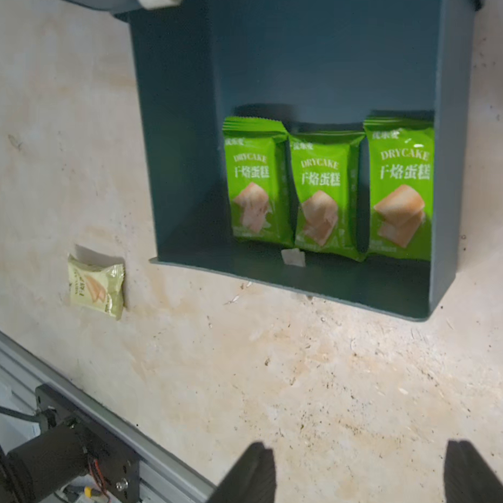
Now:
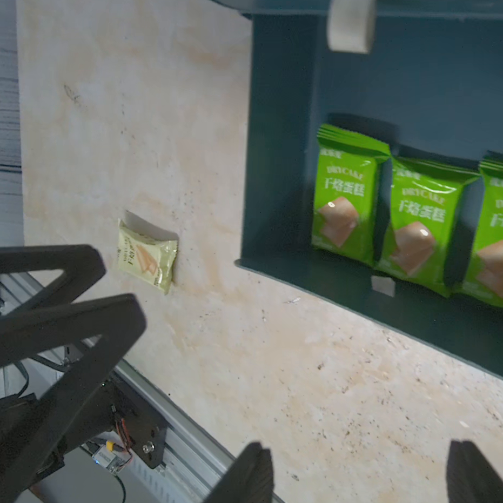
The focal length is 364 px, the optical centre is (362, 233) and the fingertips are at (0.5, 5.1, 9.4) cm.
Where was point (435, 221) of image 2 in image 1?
[333, 186]
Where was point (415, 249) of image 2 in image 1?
[321, 219]
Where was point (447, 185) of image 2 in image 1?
[337, 148]
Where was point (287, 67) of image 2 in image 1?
[178, 66]
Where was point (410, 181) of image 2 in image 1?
[306, 152]
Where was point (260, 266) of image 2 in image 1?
[177, 260]
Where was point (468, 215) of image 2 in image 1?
[362, 174]
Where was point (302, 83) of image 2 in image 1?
[200, 80]
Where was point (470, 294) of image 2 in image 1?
[378, 252]
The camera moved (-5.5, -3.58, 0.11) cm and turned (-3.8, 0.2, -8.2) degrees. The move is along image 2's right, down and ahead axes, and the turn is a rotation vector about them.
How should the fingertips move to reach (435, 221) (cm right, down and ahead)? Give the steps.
Match in image 1: (333, 186)
Lens distortion: small
Corrected for the turn = (333, 186) rotated by (3.8, -0.2, 8.2) degrees = (340, 157)
Parallax in x = 340 - 435 = -95 px
Pixels from centre = 340 - 362 = -22 px
Depth = (focal length * move right - pixels from centre * move ahead) / parallax = (364 * (-5.5) - (-22) * 0.11) / (-95) = (-2002 - (-2.42)) / (-95) = -1999.58 / (-95) = 21.0 cm
Right of the camera = (x - centre x) * depth / focal length = (435 - 362) * 21.0 / 364 = 4.2 cm
Down from the camera = (y - centre y) * depth / focal length = (221 - 233) * 21.0 / 364 = -0.7 cm
From the fingertips = (right, down, depth) - fingertips = (4.2, -0.7, 21.0) - (0.5, 5.1, 9.4) = (3.7, -5.8, 11.6) cm
Between the fingers? no
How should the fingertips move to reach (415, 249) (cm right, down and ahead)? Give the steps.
Match in image 1: (321, 219)
Lens distortion: small
Corrected for the turn = (321, 219) rotated by (3.8, -0.2, 8.2) degrees = (324, 189)
Parallax in x = 324 - 415 = -91 px
Pixels from centre = 324 - 362 = -38 px
Depth = (focal length * move right - pixels from centre * move ahead) / parallax = (364 * (-5.5) - (-38) * 0.11) / (-91) = (-2002 - (-4.18)) / (-91) = -1997.82 / (-91) = 22.0 cm
Right of the camera = (x - centre x) * depth / focal length = (415 - 362) * 22.0 / 364 = 3.2 cm
Down from the camera = (y - centre y) * depth / focal length = (249 - 233) * 22.0 / 364 = 1.0 cm
From the fingertips = (right, down, depth) - fingertips = (3.2, 1.0, 22.0) - (0.5, 5.1, 9.4) = (2.7, -4.1, 12.6) cm
Between the fingers? no
